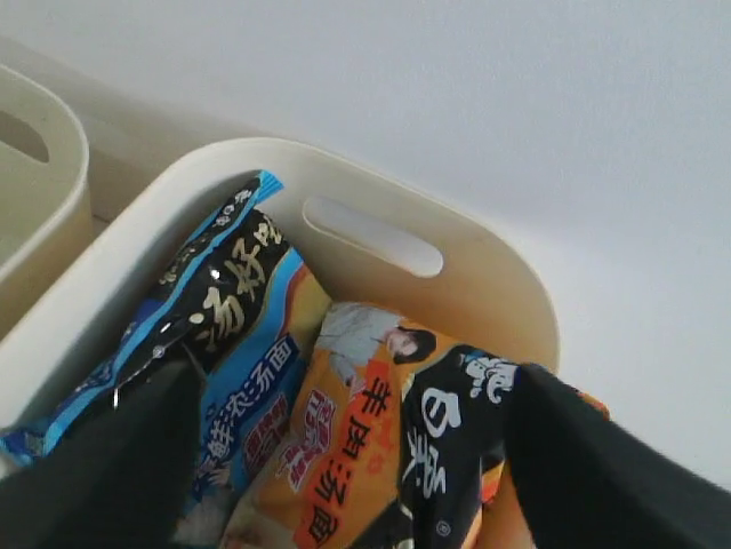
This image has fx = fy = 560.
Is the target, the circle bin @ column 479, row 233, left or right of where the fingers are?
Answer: My answer: right.
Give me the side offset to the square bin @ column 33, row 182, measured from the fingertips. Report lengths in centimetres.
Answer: Maybe 16.6 cm left.
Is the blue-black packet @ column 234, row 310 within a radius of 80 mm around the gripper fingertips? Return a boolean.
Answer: False
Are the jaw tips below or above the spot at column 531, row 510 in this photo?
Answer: The jaw tips appear above the spot at column 531, row 510 in the photo.
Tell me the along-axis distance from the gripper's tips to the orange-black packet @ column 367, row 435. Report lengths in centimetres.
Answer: 7.5 cm ahead.
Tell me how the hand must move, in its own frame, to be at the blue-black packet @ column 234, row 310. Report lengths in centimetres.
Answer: You'd move 5.2 cm left, 3.4 cm down and 11.0 cm forward.
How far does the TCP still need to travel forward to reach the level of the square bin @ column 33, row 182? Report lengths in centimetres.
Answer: Something like 18.5 cm.
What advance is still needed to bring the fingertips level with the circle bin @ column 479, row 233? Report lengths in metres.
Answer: The circle bin @ column 479, row 233: 0.131 m.
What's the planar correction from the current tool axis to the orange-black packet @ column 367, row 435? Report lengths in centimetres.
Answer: Move 0.3 cm right and 6.9 cm down.
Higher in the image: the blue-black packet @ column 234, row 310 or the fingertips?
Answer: In the image, the blue-black packet @ column 234, row 310 appears higher than the fingertips.
